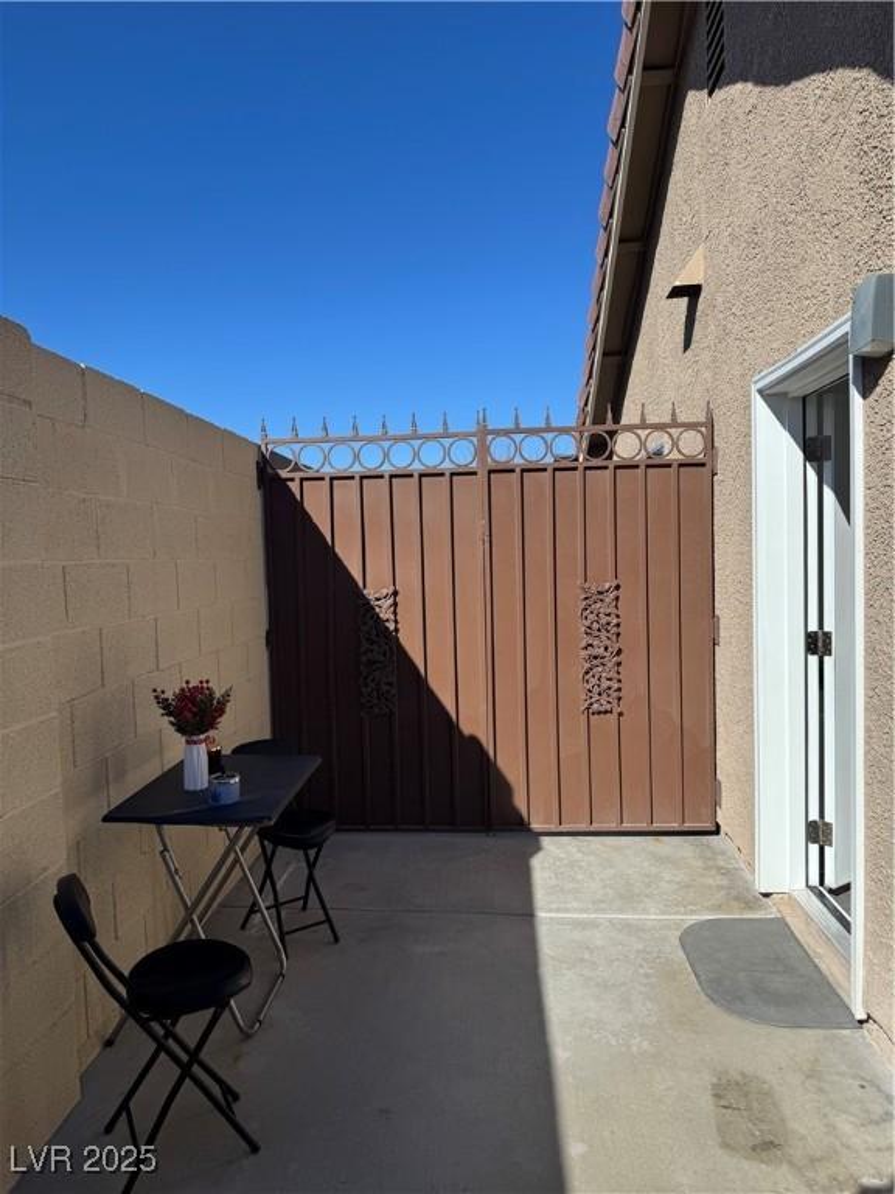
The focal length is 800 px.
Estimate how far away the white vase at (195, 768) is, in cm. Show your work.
Edges: (195, 739), (196, 792)
Real size ≈ 19.7 cm
Apparent size = √((196 − 195)² + (792 − 739)²) = 53 px
Distance = focal length × real size ÷ apparent size = 800 × 19.7 ÷ 53 = 297.4 cm
